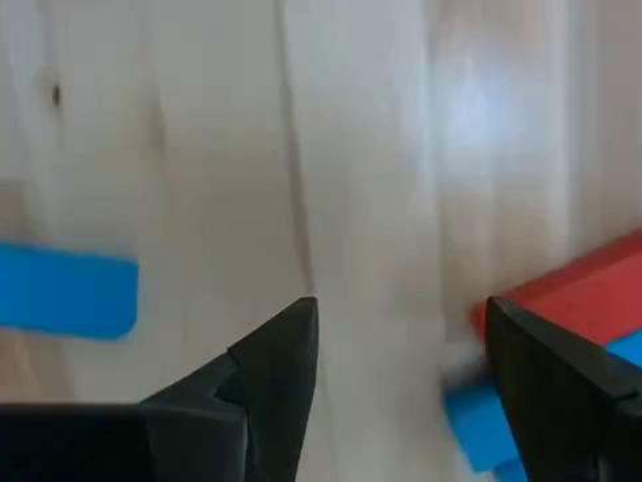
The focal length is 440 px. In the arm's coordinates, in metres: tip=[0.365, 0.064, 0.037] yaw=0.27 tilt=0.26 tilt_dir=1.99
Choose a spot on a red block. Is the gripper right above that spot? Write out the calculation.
Red block: at (606, 287)
Spot straight below the gripper: (393, 285)
Offset right in the picture ≈ 0.066 m
Offset up in the picture ≈ 0.002 m
Picture right, in the arm's axes = (cos(yaw), sin(yaw)) = (cos(0.27), sin(0.27)) = (0.964, 0.267)
Picture up, in the arm's axes = (-sin(yaw), cos(yaw)) = (-0.267, 0.964)
Move = offset right × picture right + offset up × picture up = 0.066 × (0.964, 0.267) + 0.002 × (-0.267, 0.964) = (0.063, 0.020) m
Goal = tip + move = (0.365, 0.064) + (0.063, 0.020) = (0.428, 0.084) m
Distance to move = √(0.063² + 0.020²) = 0.066 m
Lined up (within 0.02 m)? 0.066 ≥ 0.02, so no
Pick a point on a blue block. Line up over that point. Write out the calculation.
Blue block: at (24, 287)
Spot straight below the gripper: (393, 285)
Offset right in the picture ≈ -0.121 m
Offset up in the picture ≈ 0.001 m
Picture right, in the arm's axes = (cos(yaw), sin(yaw)) = (cos(0.27), sin(0.27)) = (0.964, 0.267)
Picture up, in the arm's axes = (-sin(yaw), cos(yaw)) = (-0.267, 0.964)
Move = offset right × picture right + offset up × picture up = -0.121 × (0.964, 0.267) + 0.001 × (-0.267, 0.964) = (-0.117, -0.031) m
Goal = tip + move = (0.365, 0.064) + (-0.117, -0.031) = (0.248, 0.033) m
Distance to move = √((-0.117)² + (-0.031)²) = 0.121 m
Lined up before moving (within 0.02 m)? 0.121 ≥ 0.02, so no
